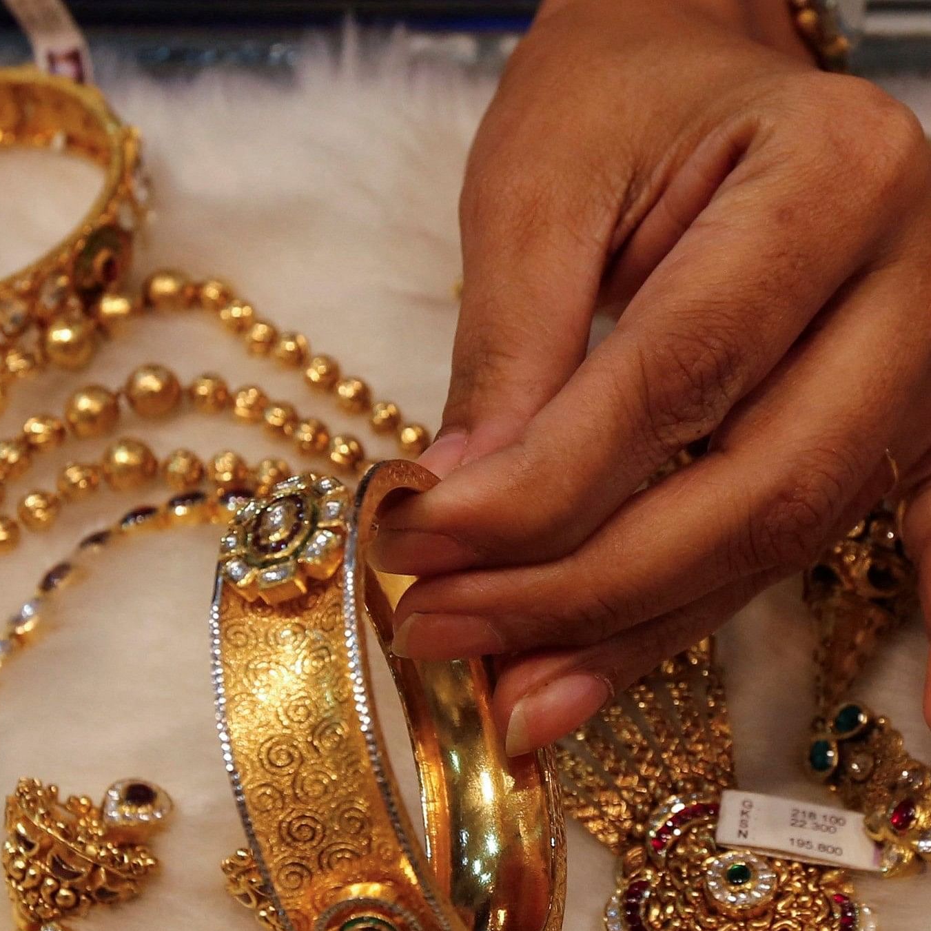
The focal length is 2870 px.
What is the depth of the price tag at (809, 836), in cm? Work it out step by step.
Edges: (717, 818), (879, 848)
Actual size ≈ 2.3 cm
Size in pixels = √((879 − 717)² + (848 − 818)²) = 165 px
Distance = focal length × actual size / size in pixels = 2870 × 2.3 / 165 = 40.0 cm
